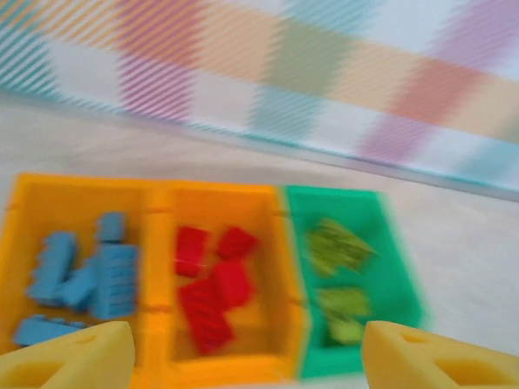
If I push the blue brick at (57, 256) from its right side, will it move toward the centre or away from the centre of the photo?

away from the centre

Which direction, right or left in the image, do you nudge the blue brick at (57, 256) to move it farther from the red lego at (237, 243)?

left

